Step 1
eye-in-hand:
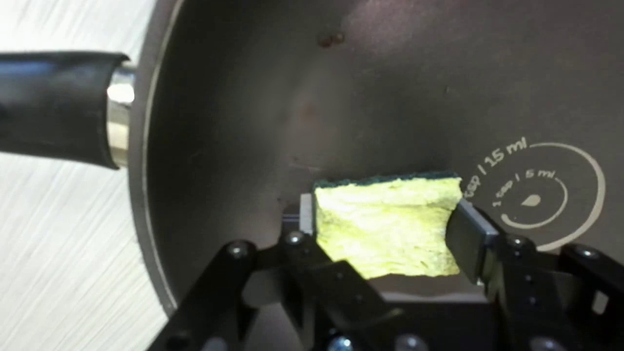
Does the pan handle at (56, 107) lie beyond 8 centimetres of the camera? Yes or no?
yes

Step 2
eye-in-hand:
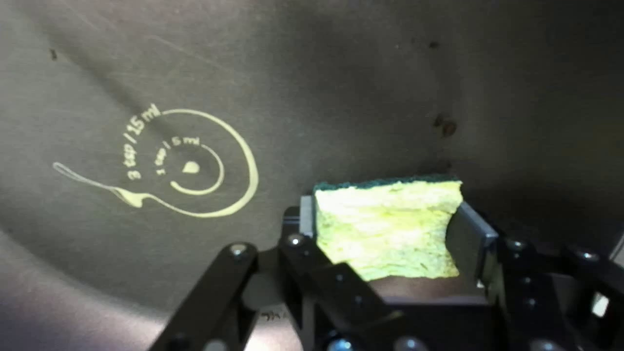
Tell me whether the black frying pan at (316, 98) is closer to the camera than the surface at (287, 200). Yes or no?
yes

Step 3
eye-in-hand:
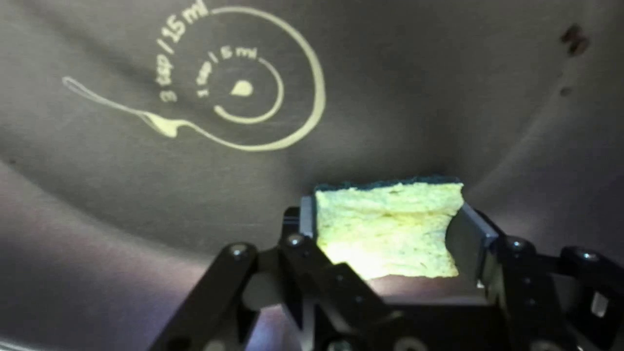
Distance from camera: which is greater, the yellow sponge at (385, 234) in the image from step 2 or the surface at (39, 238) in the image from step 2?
the surface at (39, 238) in the image from step 2

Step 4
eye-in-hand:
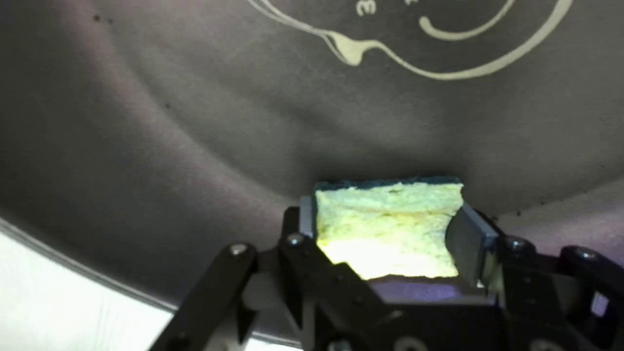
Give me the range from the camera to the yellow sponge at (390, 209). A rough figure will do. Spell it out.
fifteen centimetres

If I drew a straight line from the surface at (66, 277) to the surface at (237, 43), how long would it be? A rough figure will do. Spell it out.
twenty-seven centimetres

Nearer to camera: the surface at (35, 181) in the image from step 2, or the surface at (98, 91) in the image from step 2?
the surface at (98, 91) in the image from step 2

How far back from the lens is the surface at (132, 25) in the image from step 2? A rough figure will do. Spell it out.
thirteen centimetres

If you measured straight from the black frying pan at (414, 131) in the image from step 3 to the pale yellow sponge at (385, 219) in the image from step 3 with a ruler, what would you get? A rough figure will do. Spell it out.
four centimetres

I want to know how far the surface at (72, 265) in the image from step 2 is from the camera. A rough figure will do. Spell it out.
twenty centimetres

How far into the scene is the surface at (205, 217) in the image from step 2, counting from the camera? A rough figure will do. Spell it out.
eighteen centimetres

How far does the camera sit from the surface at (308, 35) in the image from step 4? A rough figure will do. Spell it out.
twelve centimetres

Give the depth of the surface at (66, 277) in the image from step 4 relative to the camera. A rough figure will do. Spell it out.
twenty-nine centimetres

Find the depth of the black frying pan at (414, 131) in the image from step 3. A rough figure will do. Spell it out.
fourteen centimetres

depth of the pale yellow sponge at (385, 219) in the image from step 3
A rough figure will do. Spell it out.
sixteen centimetres

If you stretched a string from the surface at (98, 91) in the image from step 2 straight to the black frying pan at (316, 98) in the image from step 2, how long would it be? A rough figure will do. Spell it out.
nine centimetres

